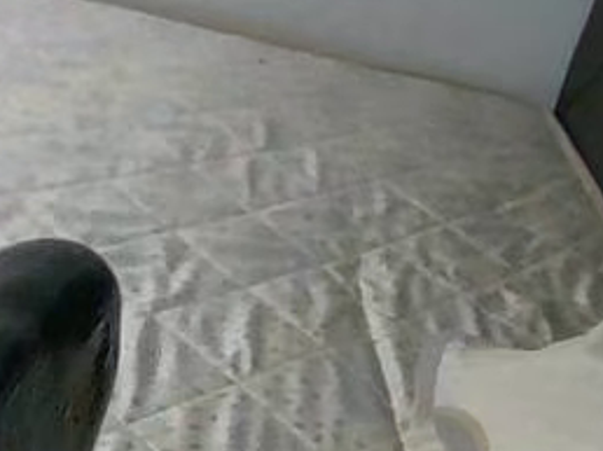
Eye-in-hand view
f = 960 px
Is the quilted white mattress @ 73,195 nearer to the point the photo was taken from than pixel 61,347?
no

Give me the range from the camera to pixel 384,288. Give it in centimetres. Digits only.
84.6

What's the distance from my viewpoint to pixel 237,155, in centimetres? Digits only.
99.6

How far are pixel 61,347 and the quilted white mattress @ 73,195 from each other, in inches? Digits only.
31.1

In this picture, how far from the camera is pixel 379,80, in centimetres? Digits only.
127.5

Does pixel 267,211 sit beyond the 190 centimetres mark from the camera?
no

